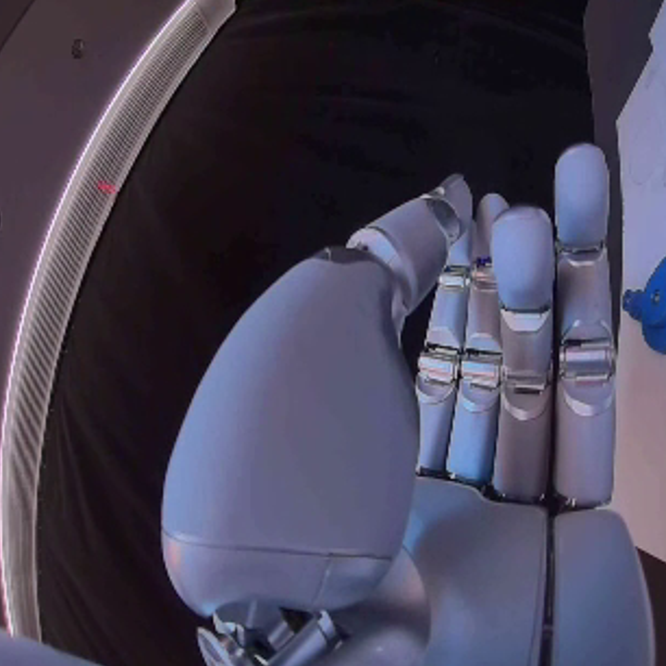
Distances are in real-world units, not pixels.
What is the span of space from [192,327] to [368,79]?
0.842 metres

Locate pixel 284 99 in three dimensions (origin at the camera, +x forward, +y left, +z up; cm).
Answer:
(93.0, 20.2, 66.8)

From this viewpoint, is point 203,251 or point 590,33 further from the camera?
point 203,251

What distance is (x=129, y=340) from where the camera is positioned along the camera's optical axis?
983mm

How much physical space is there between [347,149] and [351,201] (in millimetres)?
151

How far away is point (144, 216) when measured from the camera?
1108 millimetres

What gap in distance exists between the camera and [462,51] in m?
0.703

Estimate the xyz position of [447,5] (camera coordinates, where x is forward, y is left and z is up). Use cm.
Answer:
(75.9, -38.2, 98.4)

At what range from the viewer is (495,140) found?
0.620 m

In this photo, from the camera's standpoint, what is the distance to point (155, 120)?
132.0 centimetres

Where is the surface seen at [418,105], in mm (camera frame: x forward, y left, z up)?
(722, -233, 531)

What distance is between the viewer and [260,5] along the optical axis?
122.5 cm

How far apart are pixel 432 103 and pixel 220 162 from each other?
2.459ft

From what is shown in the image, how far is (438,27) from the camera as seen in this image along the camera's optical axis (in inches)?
29.65

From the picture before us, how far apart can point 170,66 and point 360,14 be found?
1.120 meters

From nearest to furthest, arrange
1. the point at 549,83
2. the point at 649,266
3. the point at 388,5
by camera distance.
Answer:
the point at 649,266, the point at 549,83, the point at 388,5

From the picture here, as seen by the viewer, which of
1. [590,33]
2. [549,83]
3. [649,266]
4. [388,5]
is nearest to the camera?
[649,266]

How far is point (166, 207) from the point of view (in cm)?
105.3

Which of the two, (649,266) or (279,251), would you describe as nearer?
(649,266)

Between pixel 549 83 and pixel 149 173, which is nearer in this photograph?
pixel 549 83

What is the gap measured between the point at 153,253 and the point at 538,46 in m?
1.498

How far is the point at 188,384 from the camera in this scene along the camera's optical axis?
33.22 inches

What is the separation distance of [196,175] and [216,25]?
1.049m
